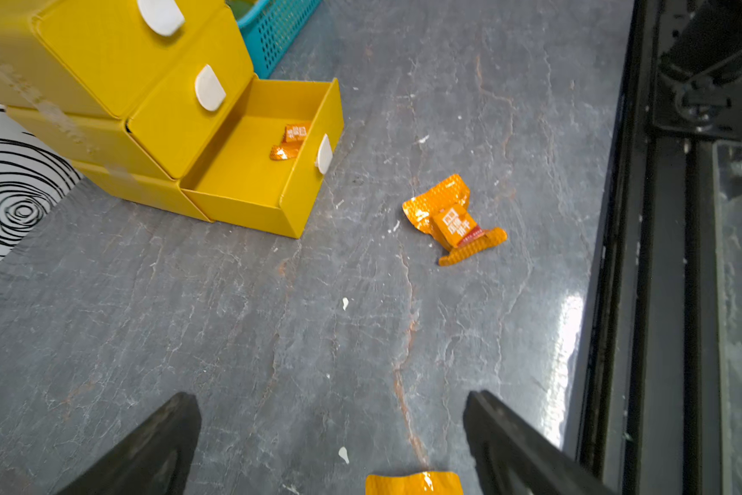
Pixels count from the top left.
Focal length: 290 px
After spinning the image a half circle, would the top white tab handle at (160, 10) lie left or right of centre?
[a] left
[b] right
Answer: [b]
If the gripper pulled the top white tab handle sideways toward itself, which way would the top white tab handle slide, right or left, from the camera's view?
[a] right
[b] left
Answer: [a]
